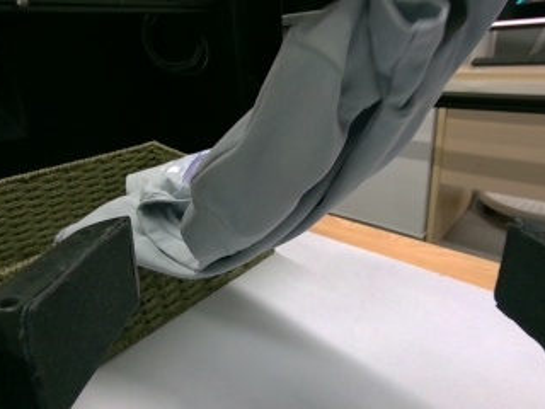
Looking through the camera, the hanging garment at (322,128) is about 15 centimeters away.
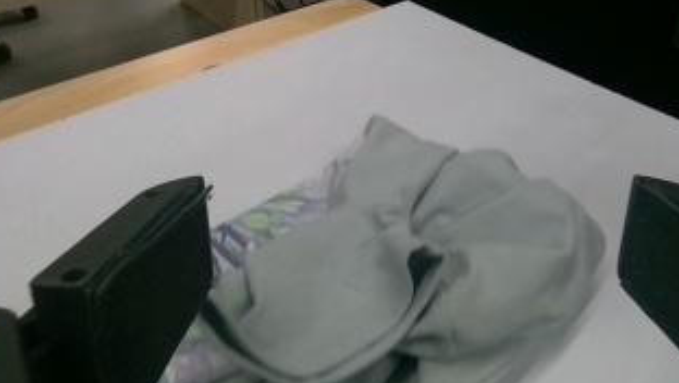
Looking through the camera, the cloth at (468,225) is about 24 centimeters away.
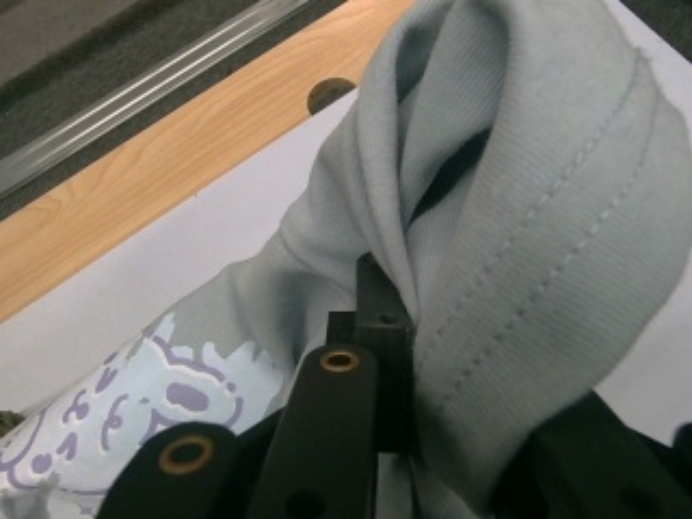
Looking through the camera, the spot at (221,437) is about 6 centimeters away.
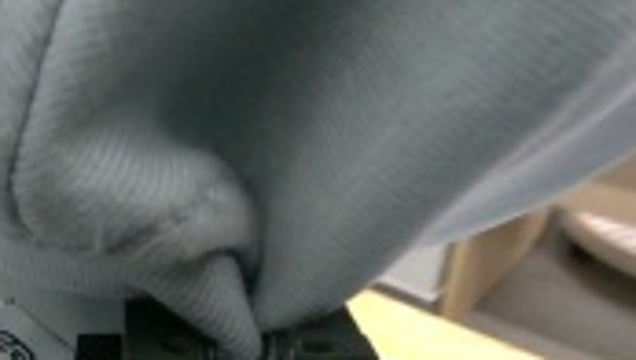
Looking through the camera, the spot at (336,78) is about 8 centimeters away.
